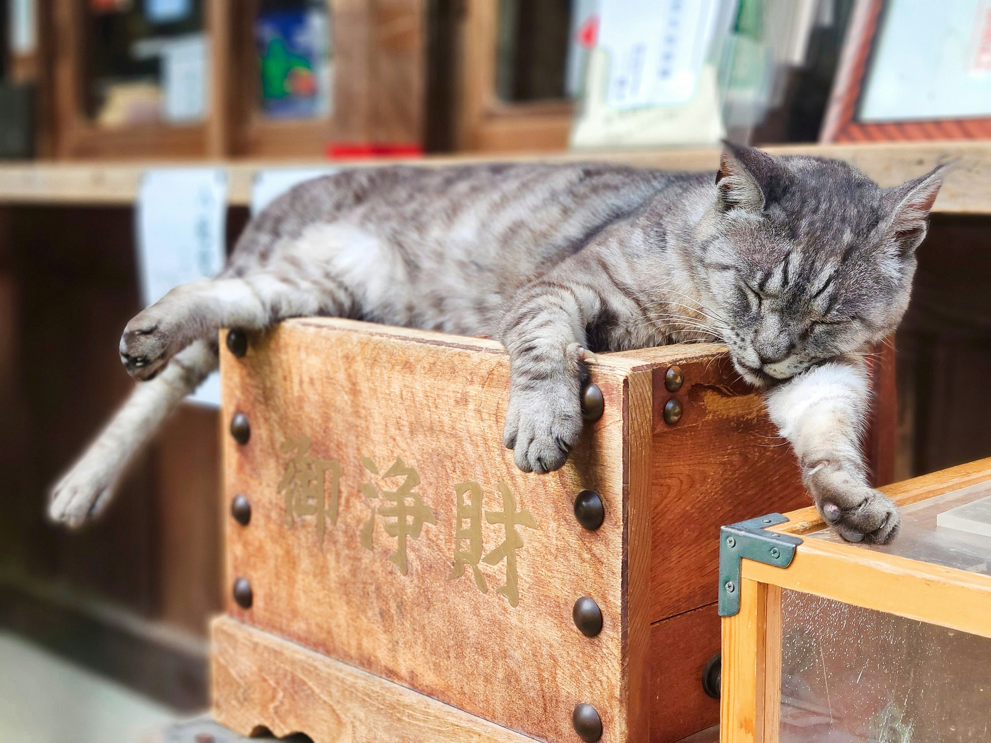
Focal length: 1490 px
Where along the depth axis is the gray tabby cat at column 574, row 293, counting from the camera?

1.08 metres

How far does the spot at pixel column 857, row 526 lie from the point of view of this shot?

0.88 metres

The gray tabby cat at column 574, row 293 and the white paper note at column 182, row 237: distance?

0.65 metres

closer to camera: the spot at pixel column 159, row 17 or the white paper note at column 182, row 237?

the white paper note at column 182, row 237

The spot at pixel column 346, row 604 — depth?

1.07 metres

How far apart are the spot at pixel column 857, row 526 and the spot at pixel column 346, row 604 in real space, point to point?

0.38 metres

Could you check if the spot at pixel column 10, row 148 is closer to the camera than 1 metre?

no

